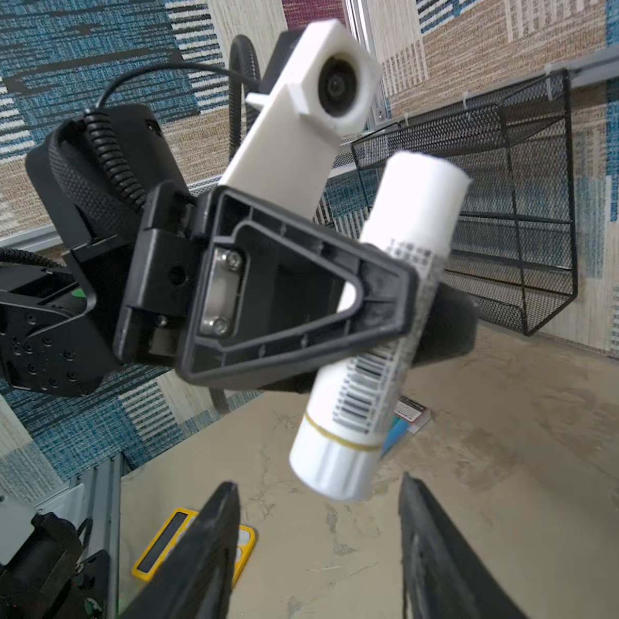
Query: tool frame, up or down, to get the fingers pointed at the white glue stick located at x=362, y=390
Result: Up.
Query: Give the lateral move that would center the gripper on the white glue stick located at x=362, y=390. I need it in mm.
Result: Right: 12 millimetres.
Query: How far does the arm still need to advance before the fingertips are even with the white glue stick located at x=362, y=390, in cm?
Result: 1.2 centimetres.
